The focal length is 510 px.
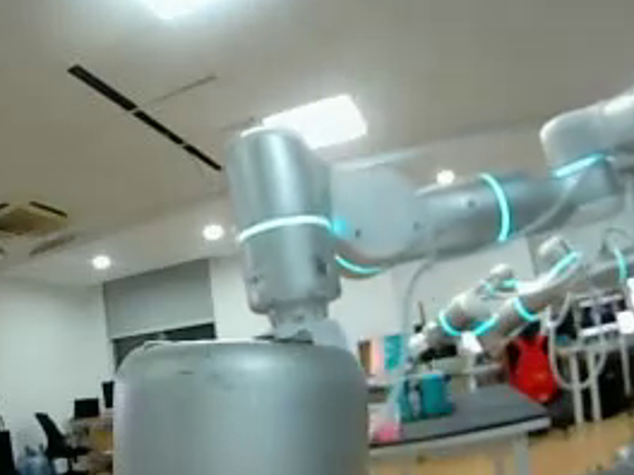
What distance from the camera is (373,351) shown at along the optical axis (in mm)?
5011

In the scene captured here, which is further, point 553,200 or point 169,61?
point 169,61

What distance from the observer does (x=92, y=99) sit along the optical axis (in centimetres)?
260.2

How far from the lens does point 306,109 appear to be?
3.22 m

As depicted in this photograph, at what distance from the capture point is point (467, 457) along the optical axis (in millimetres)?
3575

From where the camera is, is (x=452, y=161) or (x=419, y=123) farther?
(x=452, y=161)

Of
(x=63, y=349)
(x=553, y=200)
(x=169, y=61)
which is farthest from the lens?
(x=63, y=349)

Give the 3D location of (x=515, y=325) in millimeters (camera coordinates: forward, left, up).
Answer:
(1595, -668, -280)

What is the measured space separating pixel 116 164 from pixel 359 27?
194.8 centimetres

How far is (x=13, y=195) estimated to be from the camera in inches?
134.77

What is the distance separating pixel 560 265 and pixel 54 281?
561.1cm

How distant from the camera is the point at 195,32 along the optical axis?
2.32m

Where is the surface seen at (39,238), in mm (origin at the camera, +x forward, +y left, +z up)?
(4333, 2624, 23)

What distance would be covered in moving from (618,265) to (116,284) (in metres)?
5.61

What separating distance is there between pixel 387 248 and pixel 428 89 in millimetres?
2912

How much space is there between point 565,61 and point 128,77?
275.0cm

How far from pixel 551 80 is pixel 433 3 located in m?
1.33

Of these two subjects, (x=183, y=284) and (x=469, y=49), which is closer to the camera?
(x=469, y=49)

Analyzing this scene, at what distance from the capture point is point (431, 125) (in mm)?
3721

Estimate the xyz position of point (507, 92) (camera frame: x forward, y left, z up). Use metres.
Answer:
(3.344, -1.370, 1.038)

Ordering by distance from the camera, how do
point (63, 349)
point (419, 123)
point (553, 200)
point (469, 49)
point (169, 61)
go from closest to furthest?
point (553, 200) → point (169, 61) → point (469, 49) → point (419, 123) → point (63, 349)

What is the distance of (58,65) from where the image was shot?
2.25 m

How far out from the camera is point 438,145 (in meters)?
3.92
